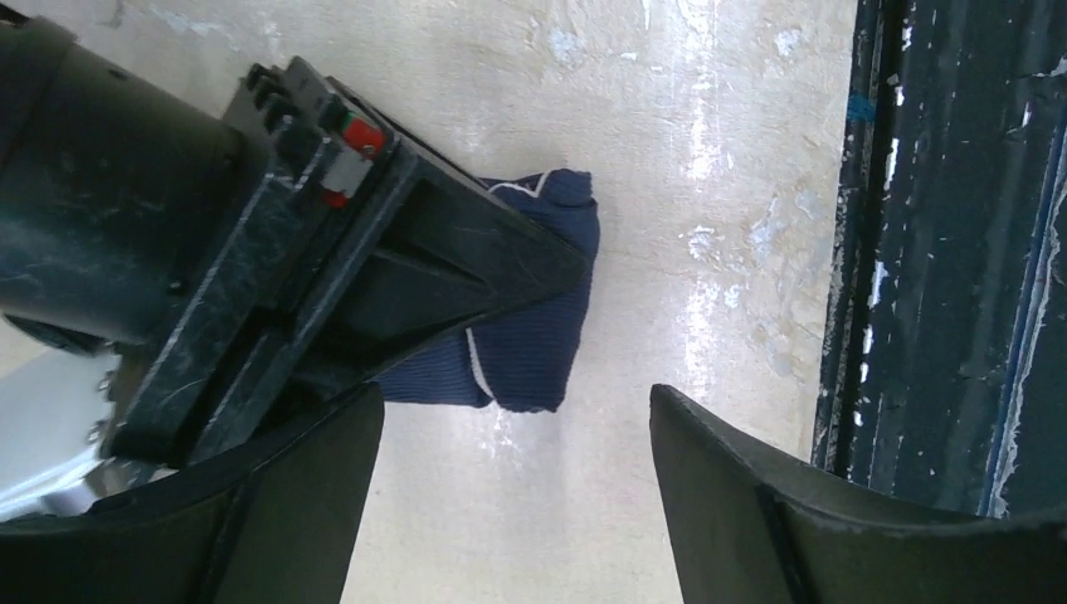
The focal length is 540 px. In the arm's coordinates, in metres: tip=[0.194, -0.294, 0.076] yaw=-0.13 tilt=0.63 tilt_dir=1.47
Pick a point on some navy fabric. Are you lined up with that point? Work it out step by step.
Navy fabric: pixel (527, 342)
Spot straight below the gripper: (519, 358)
Error right in the image: about 0.002 m
Error up in the image: about 0.004 m
Image right, in the arm's axes = (cos(yaw), sin(yaw)) = (cos(-0.13), sin(-0.13)) = (0.992, -0.130)
Image up, in the arm's axes = (-sin(yaw), cos(yaw)) = (0.130, 0.992)
Move = error right * image right + error up * image up = 0.002 * (0.992, -0.130) + 0.004 * (0.130, 0.992) = (0.003, 0.004) m
Goal = tip + move = (0.194, -0.294) + (0.003, 0.004) = (0.197, -0.290) m
Length of the move = sqrt(0.003^2 + 0.004^2) = 0.005 m
Lined up (within 0.02 m)? 0.005 < 0.02, so yes
